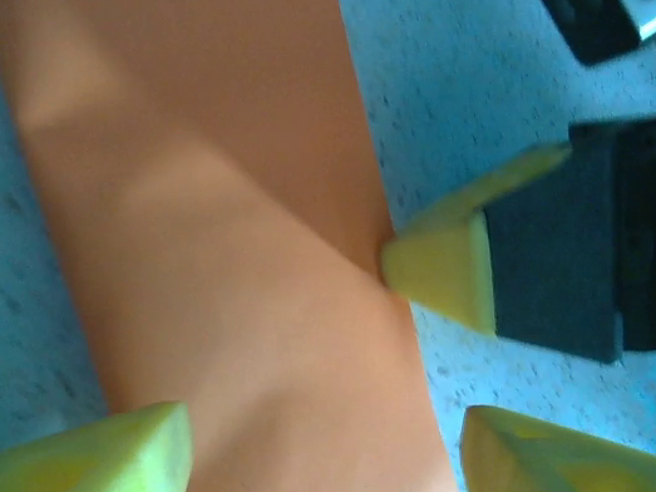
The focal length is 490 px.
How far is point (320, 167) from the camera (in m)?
0.157
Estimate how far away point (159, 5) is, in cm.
13.4
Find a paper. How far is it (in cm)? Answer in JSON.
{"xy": [218, 240], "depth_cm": 13.6}
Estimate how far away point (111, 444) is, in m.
0.073
